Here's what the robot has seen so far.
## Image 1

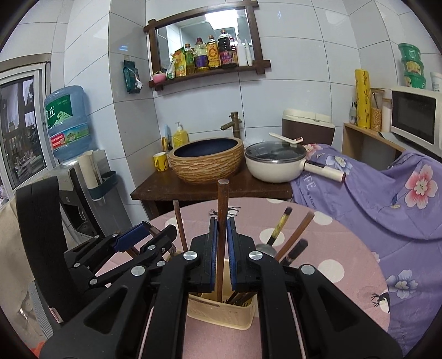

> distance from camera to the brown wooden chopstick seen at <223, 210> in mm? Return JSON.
{"value_mm": 116}
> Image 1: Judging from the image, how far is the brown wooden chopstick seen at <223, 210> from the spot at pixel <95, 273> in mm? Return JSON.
{"value_mm": 141}
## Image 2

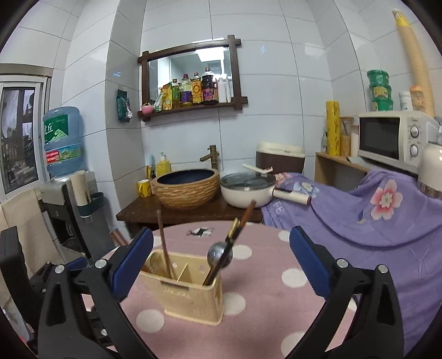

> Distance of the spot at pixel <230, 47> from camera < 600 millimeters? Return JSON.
{"value": false}
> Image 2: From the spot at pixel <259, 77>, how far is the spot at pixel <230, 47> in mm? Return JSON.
{"value_mm": 299}
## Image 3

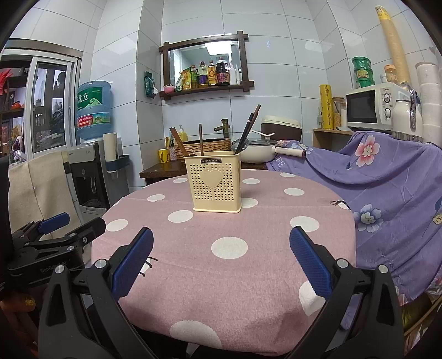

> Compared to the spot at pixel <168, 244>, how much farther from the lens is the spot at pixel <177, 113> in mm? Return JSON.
{"value_mm": 1011}
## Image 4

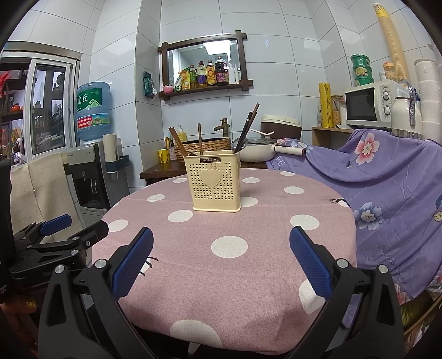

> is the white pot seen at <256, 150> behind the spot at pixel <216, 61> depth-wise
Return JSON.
{"value": false}
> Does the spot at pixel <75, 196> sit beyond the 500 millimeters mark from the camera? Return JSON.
{"value": true}
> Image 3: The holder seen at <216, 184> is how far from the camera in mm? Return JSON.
{"value_mm": 430}
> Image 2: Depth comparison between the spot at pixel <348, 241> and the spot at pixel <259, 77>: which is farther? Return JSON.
{"value": "spot at pixel <259, 77>"}
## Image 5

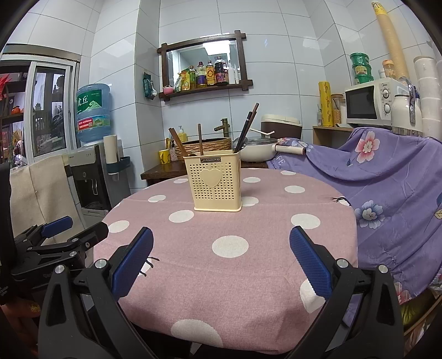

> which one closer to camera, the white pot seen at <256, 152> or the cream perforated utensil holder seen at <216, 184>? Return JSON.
{"value": "cream perforated utensil holder"}
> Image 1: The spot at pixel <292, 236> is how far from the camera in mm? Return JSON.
{"value_mm": 149}
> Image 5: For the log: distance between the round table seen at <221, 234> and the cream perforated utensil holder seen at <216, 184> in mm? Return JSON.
{"value_mm": 135}
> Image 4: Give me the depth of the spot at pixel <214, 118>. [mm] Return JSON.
{"value_mm": 1326}
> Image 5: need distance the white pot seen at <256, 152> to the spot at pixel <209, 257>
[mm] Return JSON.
{"value_mm": 735}
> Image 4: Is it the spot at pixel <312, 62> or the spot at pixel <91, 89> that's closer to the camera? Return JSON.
{"value": "spot at pixel <91, 89>"}
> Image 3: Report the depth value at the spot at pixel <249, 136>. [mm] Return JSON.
{"value_mm": 1334}
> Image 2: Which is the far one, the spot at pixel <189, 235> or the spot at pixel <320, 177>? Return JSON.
{"value": "spot at pixel <320, 177>"}
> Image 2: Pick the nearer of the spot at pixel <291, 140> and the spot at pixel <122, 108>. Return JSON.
{"value": "spot at pixel <122, 108>"}
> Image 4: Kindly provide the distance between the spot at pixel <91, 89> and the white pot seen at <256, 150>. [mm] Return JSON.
{"value_mm": 1096}
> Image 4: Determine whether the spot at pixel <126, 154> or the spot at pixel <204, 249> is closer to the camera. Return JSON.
{"value": "spot at pixel <204, 249>"}
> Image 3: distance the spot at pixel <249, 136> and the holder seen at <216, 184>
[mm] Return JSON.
{"value_mm": 1002}
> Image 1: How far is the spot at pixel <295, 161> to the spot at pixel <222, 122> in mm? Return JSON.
{"value_mm": 580}
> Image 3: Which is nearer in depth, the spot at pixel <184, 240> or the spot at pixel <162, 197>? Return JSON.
{"value": "spot at pixel <184, 240>"}
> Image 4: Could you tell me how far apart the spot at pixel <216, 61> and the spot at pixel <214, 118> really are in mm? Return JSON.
{"value_mm": 484}
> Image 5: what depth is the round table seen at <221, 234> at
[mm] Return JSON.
{"value_mm": 348}
